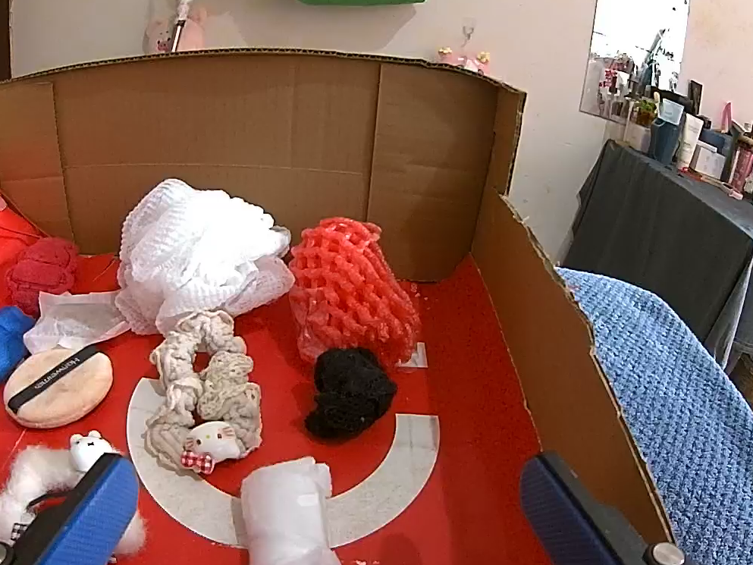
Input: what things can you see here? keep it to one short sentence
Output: there's a white mesh bundle, a red foam net, a beige scrunchie with a cat charm, a black fuzzy bundle, a round puff, a white roll and some other soft items in a cardboard enclosure.
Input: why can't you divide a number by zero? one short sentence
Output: because no number times zero can give you back a nonzero number, and zero over zero has no single answer.
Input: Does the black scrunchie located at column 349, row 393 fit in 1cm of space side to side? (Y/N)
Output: N
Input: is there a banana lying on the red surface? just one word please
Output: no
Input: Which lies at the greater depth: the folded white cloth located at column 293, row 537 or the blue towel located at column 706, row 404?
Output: blue towel
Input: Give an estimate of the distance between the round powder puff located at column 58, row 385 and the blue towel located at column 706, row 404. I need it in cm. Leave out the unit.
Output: 35.3
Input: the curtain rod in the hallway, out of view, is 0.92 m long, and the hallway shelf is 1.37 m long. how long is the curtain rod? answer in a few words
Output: 0.92 m long
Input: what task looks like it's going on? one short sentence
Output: a gripper seems to be set up to pick up or sort soft items on a red surface.
